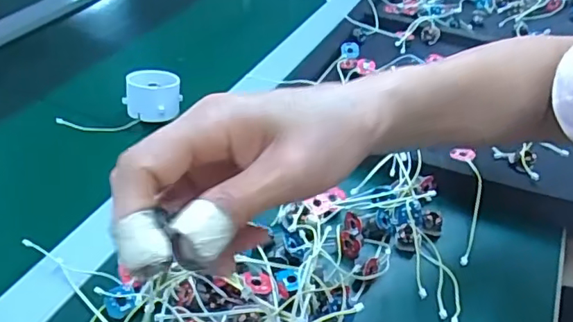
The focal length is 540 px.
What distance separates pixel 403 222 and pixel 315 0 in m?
1.26

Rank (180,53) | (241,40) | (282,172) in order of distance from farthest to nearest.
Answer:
(241,40)
(180,53)
(282,172)

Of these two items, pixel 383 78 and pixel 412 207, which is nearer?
pixel 383 78

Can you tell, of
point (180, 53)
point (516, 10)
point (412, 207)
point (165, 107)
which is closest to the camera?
point (412, 207)

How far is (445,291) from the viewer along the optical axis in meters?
0.38

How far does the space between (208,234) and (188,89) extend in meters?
1.41

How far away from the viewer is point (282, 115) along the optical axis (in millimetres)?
214

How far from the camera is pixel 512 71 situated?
31.5 centimetres

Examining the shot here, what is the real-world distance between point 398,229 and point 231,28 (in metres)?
1.21

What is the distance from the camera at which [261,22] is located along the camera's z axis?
156.0 centimetres

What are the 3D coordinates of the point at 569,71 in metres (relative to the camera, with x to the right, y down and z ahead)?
(0.163, -0.051, 0.311)

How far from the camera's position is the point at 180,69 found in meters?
1.48

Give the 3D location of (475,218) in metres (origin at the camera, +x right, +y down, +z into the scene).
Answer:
(0.150, 0.045, 0.430)

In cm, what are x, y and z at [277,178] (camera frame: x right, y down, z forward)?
(-0.3, 0.7, 21.0)

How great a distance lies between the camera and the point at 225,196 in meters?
0.21

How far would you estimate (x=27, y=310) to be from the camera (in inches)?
13.86

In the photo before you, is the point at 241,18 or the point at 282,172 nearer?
the point at 282,172

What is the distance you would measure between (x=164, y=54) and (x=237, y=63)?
1.173 feet

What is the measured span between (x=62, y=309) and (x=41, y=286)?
0.088 ft

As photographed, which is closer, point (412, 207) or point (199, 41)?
point (412, 207)

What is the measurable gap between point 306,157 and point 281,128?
0.049 feet

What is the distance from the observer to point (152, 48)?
4.297 ft

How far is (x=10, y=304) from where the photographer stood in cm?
35.7
